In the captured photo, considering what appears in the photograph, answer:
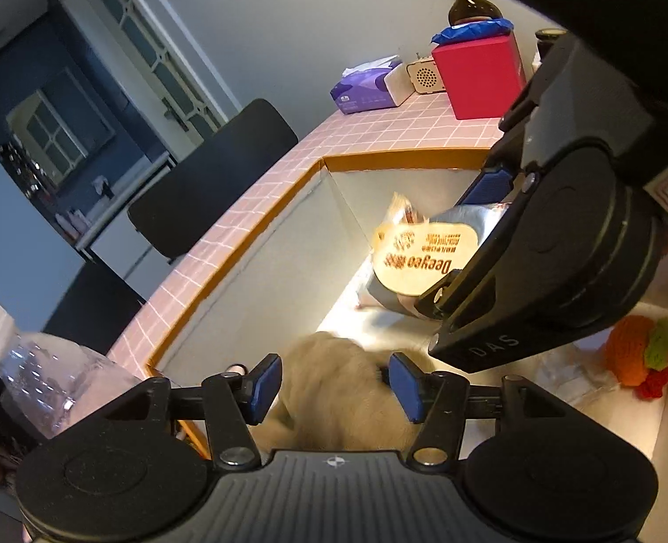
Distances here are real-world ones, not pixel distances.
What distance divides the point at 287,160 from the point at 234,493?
2.081ft

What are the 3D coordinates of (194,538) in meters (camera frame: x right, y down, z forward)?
(-0.022, 0.042, 0.036)

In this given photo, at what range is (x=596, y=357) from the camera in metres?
0.15

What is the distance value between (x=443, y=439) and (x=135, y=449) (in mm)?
69

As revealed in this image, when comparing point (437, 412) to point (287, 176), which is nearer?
point (437, 412)

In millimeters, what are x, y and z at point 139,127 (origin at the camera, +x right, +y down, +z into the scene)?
(-1193, -898, 1635)

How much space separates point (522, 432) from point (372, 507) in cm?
3.9

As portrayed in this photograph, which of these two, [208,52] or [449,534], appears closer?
[449,534]

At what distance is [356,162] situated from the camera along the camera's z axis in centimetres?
25.0

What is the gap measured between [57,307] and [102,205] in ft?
5.82

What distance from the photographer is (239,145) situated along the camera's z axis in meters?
0.68

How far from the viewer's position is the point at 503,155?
0.14 meters

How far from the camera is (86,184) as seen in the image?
171.1 cm

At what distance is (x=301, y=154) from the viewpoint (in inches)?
24.35

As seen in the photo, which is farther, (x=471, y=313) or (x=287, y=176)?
(x=287, y=176)

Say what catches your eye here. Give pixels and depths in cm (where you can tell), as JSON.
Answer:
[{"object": "orange-rimmed box", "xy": [248, 241], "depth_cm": 23.6}, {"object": "knitted orange toy", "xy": [632, 353]}, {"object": "small wooden speaker", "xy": [424, 77], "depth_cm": 54.8}, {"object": "brown plush toy", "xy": [333, 366]}]

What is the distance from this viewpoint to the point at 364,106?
0.63 meters

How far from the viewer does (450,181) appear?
212 millimetres
